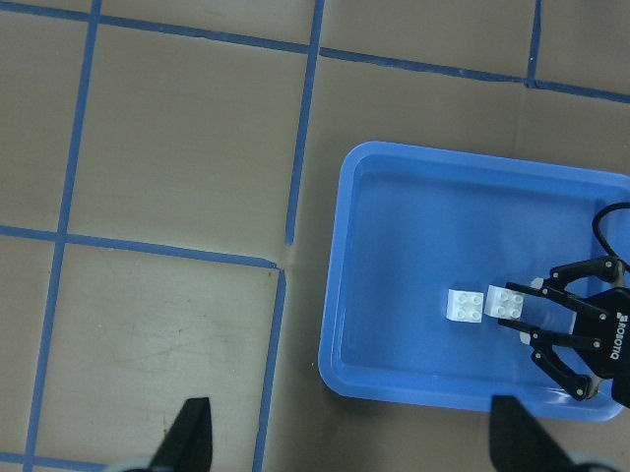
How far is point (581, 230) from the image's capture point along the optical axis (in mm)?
487

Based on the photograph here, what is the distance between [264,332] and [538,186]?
326 millimetres

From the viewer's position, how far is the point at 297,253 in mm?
483

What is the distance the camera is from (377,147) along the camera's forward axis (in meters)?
0.444

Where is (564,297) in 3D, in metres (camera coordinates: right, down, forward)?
(0.215, 0.056, 0.408)

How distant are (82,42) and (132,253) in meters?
0.220

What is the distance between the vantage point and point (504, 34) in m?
0.487

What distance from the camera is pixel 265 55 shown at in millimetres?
475

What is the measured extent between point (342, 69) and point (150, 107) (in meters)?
0.202

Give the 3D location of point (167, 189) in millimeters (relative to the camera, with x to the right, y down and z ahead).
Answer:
(-161, -47, 478)

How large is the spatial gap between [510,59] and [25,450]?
64.8 cm

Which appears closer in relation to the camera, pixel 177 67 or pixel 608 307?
pixel 608 307

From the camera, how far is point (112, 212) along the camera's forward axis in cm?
47.6

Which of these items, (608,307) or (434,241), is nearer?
(608,307)

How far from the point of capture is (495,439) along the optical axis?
0.130 m

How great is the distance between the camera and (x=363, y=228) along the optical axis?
0.491 metres

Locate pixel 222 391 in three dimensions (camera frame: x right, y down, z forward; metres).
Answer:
(-0.103, 0.162, 0.475)

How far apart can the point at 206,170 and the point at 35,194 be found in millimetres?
175

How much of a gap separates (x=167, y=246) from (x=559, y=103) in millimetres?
443

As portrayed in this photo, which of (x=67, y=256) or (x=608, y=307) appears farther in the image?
(x=67, y=256)

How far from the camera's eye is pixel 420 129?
0.486 m
